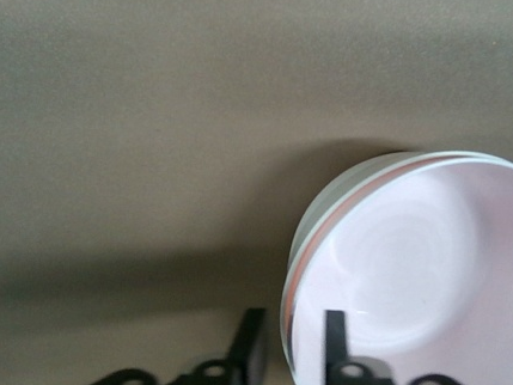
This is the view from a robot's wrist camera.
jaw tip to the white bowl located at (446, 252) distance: 3.1 inches
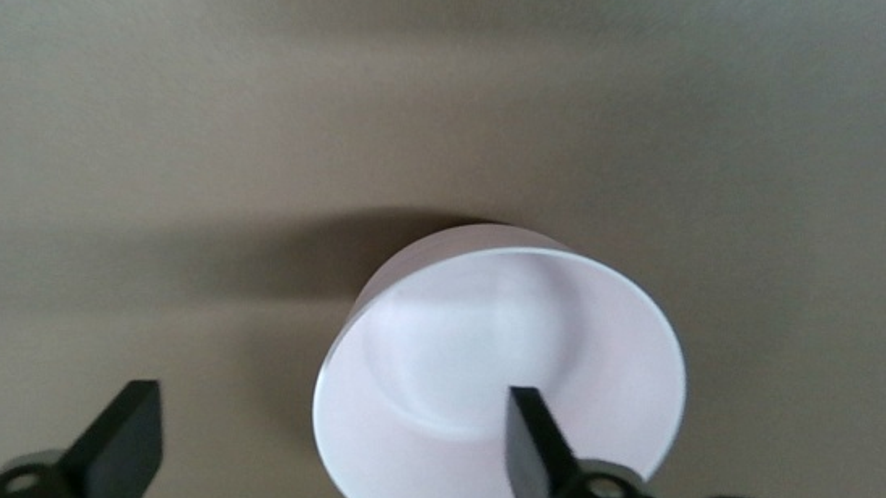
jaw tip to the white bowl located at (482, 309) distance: 3.5 inches
